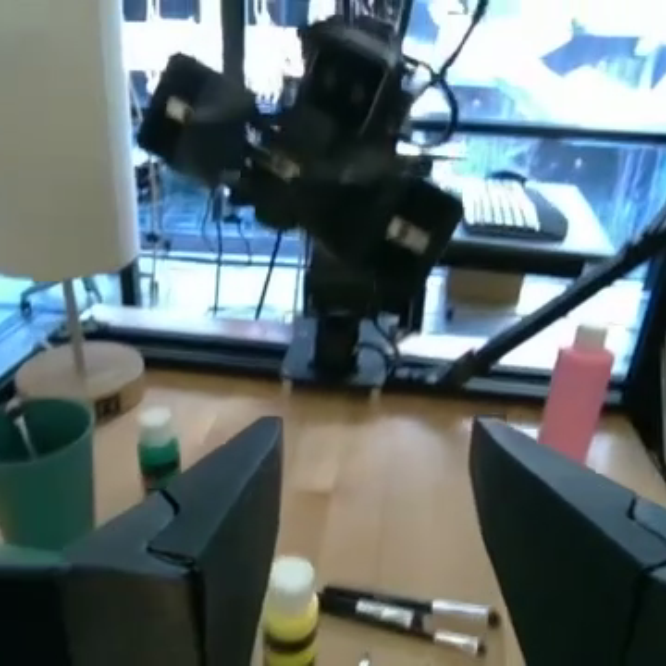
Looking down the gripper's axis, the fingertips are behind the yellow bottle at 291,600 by 0.174 m.
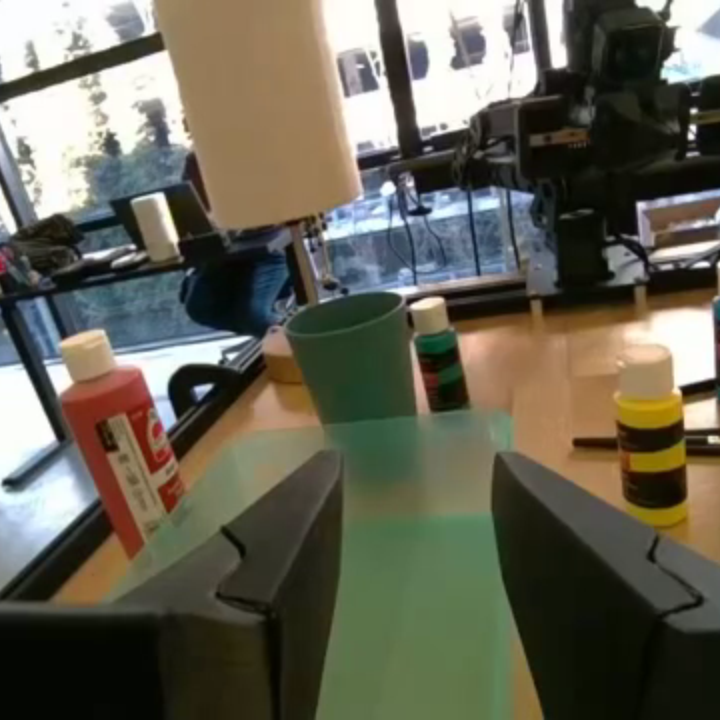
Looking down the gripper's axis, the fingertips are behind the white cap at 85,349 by 0.251 m.
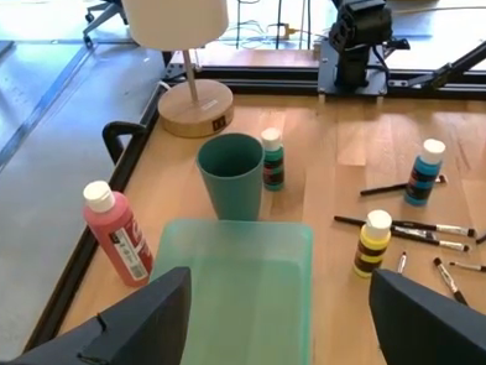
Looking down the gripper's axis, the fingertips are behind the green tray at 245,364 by 0.273 m.
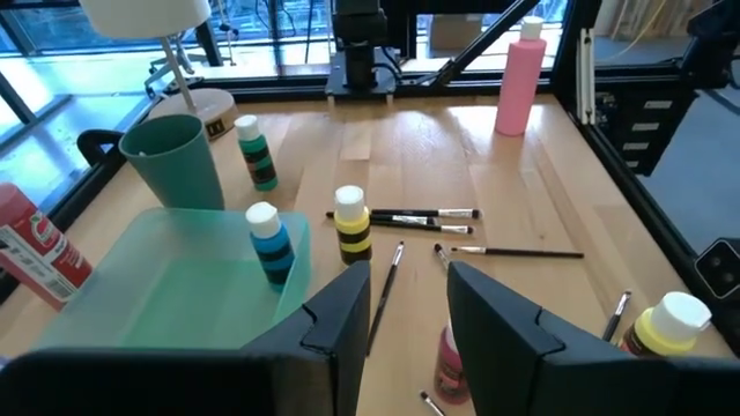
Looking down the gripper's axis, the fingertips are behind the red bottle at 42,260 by 0.205 m.
